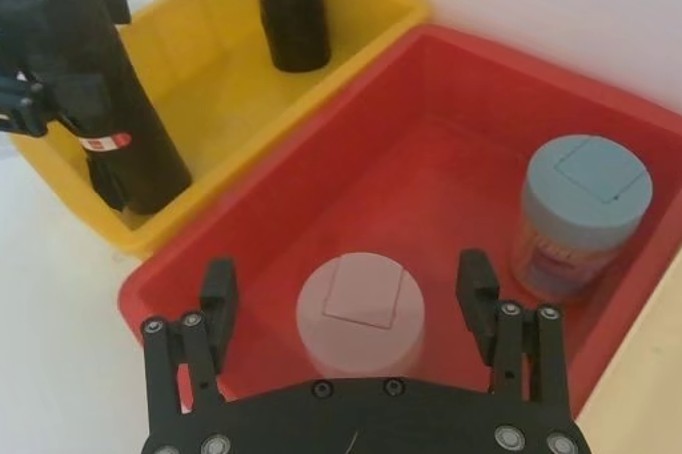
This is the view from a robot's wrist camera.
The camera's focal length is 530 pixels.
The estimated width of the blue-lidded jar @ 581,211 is 4.6 centimetres.
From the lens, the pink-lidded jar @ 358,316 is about 19.7 centimetres away.
